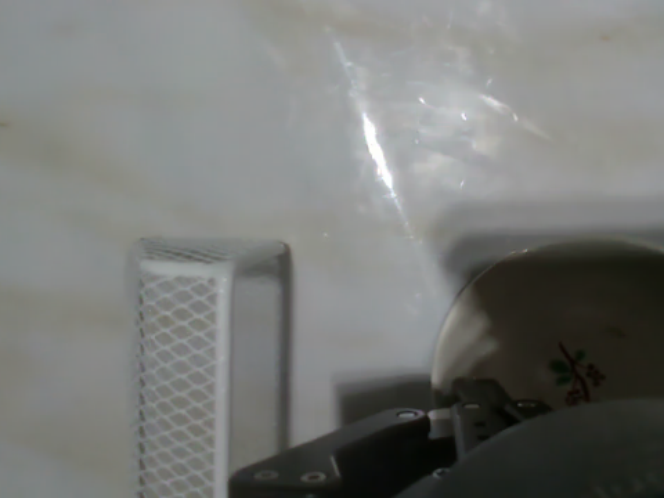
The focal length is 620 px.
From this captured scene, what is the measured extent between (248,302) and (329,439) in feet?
0.39

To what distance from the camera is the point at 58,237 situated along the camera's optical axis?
0.821ft

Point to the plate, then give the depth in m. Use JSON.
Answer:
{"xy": [598, 325], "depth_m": 0.205}

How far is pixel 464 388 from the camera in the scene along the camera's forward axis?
155mm

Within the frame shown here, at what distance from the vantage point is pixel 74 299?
0.25 meters

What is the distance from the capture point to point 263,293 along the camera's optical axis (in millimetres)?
237

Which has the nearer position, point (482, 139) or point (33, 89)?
point (482, 139)

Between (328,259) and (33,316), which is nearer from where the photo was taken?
(328,259)

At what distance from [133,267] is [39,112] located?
6.9 cm

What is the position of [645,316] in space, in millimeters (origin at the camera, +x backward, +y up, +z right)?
(-201, -22, 103)

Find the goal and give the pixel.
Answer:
[208,361]

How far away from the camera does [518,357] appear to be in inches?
8.26

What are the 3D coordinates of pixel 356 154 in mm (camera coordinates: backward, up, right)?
(-226, 34, 9)

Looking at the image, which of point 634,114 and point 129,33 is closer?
point 634,114

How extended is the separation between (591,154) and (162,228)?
0.16 m

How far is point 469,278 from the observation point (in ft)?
0.73

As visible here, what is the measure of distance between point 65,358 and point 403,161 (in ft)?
0.50

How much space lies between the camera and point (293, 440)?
23.9cm

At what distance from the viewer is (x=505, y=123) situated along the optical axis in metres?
0.21
